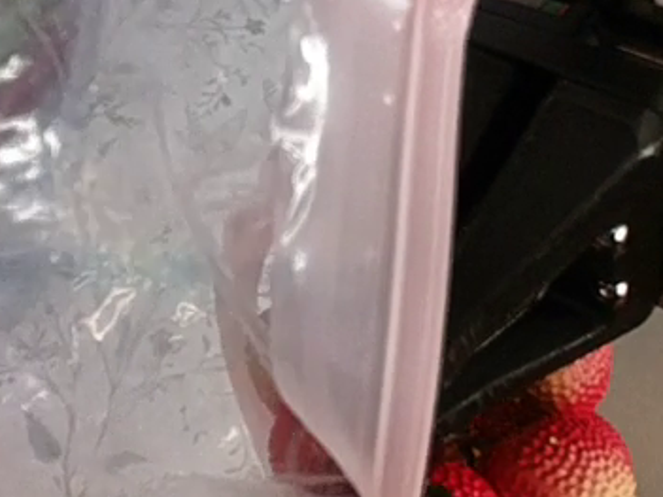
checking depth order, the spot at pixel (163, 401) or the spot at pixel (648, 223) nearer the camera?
The spot at pixel (648, 223).

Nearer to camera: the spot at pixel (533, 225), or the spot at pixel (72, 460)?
The spot at pixel (533, 225).

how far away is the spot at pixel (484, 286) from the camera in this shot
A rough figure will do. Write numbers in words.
Ten centimetres.

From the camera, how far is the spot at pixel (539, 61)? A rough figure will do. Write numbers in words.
Eleven centimetres.

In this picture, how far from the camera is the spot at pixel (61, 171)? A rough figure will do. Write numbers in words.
Thirty-three centimetres.

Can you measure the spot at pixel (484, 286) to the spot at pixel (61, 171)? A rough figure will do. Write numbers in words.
Twenty-nine centimetres.

